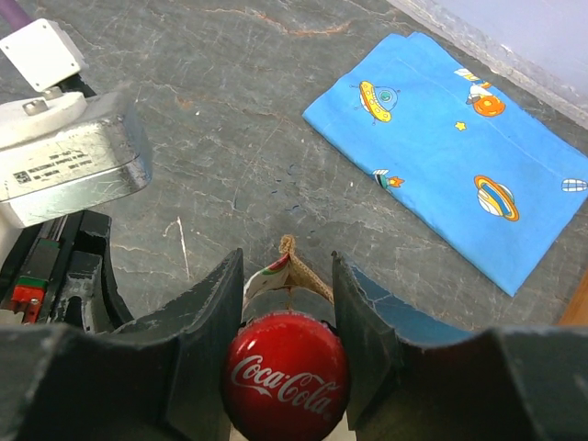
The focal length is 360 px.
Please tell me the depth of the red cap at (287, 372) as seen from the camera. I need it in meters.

The depth is 0.087 meters.

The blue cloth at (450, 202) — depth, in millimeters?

Close to 370 millimeters.

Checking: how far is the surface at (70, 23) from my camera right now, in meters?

The depth is 0.433 meters.

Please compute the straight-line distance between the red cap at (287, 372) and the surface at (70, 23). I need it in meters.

Straight line: 0.520 meters.

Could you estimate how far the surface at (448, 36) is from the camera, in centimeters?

Depth: 42.9 centimeters.

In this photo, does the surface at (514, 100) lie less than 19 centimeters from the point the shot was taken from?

no

